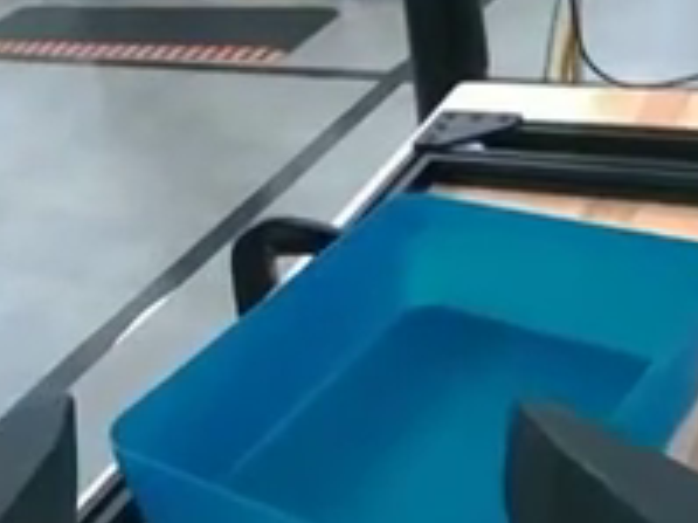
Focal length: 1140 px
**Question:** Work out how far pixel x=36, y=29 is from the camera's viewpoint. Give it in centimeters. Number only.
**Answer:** 422.5

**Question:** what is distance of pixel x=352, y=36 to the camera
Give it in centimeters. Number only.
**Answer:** 373.5

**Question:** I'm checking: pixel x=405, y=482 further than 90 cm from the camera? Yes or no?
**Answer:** no

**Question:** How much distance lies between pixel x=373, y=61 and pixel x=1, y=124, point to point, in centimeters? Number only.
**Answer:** 117.1

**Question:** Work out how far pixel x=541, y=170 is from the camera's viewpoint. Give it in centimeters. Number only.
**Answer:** 76.7

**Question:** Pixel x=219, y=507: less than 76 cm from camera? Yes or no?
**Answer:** yes

